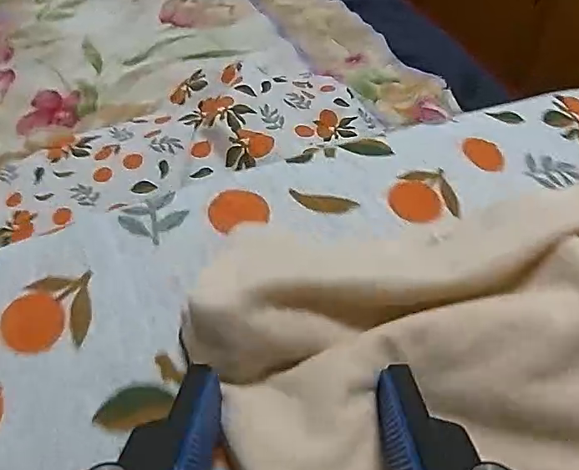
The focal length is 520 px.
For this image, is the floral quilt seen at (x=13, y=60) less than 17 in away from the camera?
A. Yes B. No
B. No
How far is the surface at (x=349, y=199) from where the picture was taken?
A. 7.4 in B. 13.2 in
A. 7.4 in
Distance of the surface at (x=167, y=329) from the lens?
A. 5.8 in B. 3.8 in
A. 5.8 in
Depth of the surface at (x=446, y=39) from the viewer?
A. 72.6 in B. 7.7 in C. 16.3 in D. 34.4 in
D. 34.4 in
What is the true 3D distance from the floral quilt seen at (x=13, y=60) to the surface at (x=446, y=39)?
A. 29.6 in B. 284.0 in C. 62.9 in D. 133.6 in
A. 29.6 in
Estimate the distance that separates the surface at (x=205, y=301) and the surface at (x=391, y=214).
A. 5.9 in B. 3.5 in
B. 3.5 in
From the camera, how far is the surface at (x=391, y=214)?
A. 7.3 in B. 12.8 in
A. 7.3 in
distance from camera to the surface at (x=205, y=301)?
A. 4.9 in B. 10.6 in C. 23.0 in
A. 4.9 in
